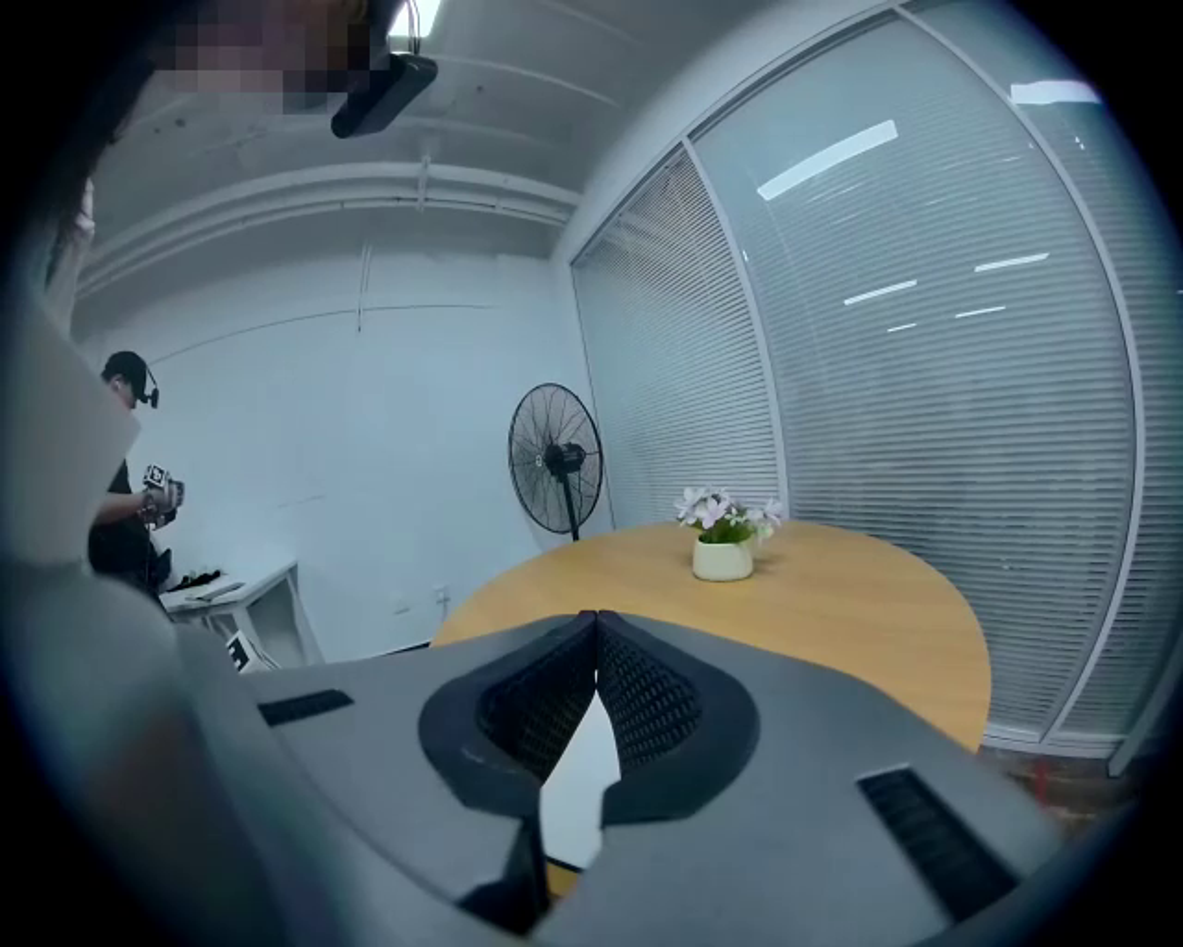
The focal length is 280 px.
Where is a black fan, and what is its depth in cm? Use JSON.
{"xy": [557, 459], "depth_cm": 143.8}
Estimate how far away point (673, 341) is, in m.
1.137
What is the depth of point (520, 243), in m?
1.746
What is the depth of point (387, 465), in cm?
134.5
